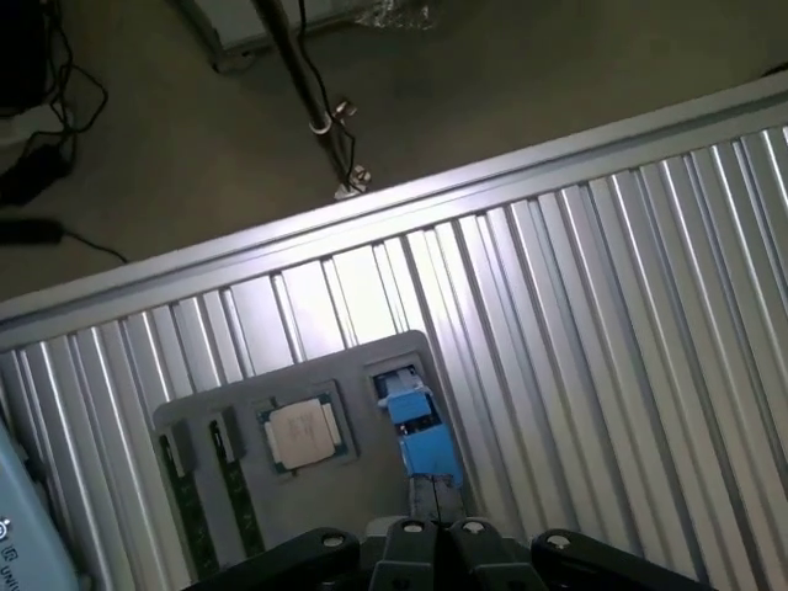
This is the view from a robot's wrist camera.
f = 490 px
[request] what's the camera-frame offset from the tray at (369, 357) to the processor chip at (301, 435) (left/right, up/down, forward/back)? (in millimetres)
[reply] left: 46 millimeters; down: 51 millimeters; back: 17 millimeters
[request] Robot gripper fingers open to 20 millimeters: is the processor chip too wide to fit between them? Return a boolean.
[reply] true
